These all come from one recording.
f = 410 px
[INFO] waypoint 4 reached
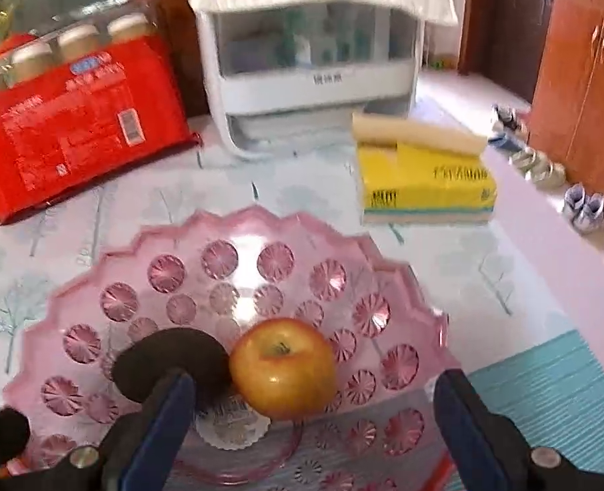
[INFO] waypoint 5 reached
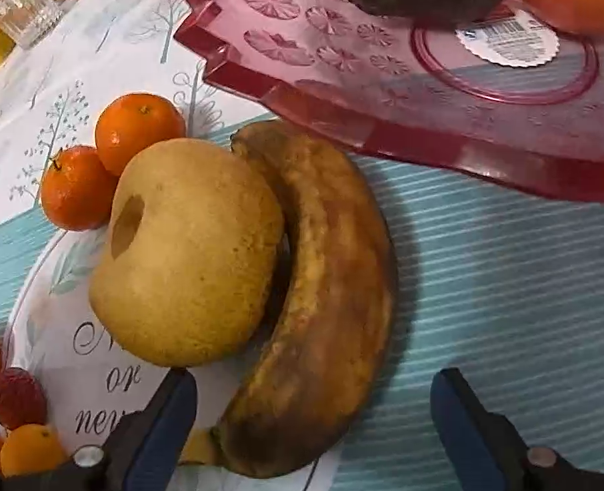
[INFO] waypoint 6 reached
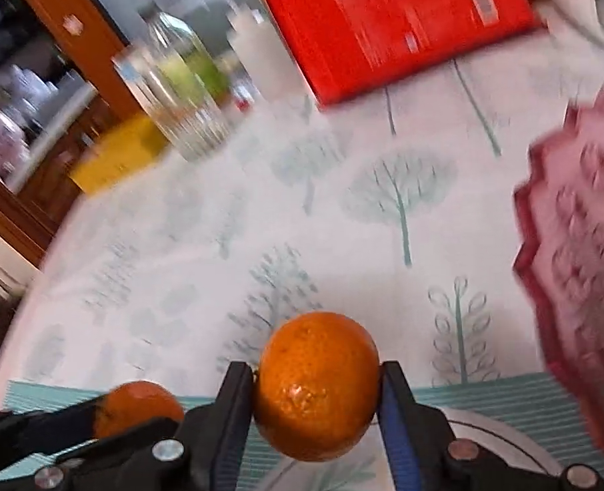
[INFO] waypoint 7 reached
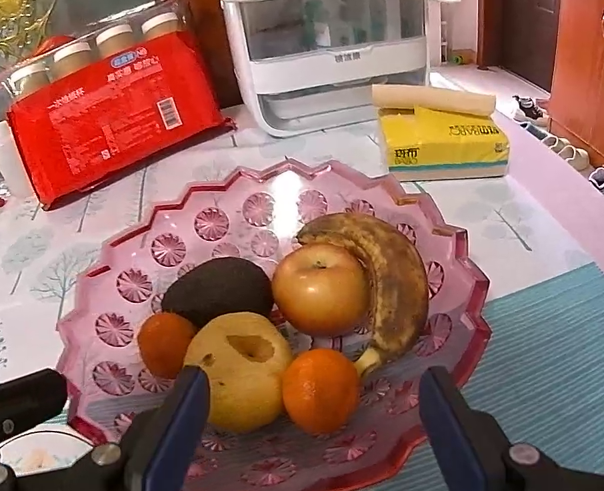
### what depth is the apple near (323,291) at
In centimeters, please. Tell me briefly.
The depth of the apple near (323,291) is 25.1 cm.

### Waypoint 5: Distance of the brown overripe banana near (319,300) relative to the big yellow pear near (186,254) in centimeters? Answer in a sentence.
The vector from the big yellow pear near (186,254) to the brown overripe banana near (319,300) has a length of 3.8 cm.

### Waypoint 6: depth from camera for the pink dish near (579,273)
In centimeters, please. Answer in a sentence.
The distance between the lens and the pink dish near (579,273) is 17.2 cm.

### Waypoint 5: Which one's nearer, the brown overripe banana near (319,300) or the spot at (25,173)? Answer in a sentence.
Weighing the brown overripe banana near (319,300) against the spot at (25,173) for camera distance, the nearer is the brown overripe banana near (319,300).

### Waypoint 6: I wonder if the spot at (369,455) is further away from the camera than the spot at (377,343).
no

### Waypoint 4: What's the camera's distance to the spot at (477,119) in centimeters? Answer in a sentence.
Looking through the camera, the spot at (477,119) is about 224.3 cm away.

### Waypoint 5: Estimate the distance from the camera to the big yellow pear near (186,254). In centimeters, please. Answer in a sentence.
The distance from the camera to the big yellow pear near (186,254) comes out to 10.2 cm.

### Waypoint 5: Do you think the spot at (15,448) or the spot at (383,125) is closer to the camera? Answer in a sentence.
Out of the spot at (15,448) and the spot at (383,125), closest to the camera is the spot at (383,125).

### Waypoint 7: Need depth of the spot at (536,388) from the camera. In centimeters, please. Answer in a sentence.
Judging by eye, the spot at (536,388) is 23.2 cm from the camera.

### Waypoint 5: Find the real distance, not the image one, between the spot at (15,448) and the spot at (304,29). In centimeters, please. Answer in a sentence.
As the crow flies, the spot at (15,448) to the spot at (304,29) is 22.5 cm.

